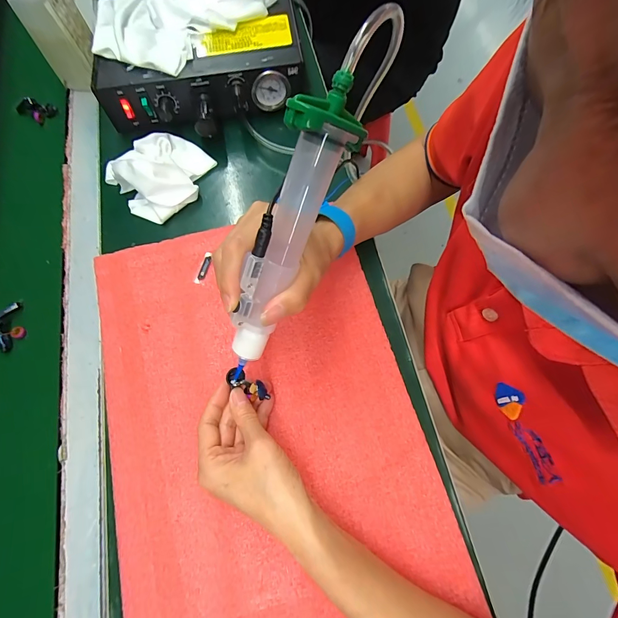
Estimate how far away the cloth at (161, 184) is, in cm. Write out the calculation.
Edges: (131, 213), (205, 152)
Actual size ~ 10.9 cm
Size in the image = sqrt((205 - 131)**2 + (213 - 152)**2) = 96 px
Focal length ~ 330 px
Depth = focal length * actual size / size in the image = 330 * 10.9 / 96 = 37.5 cm
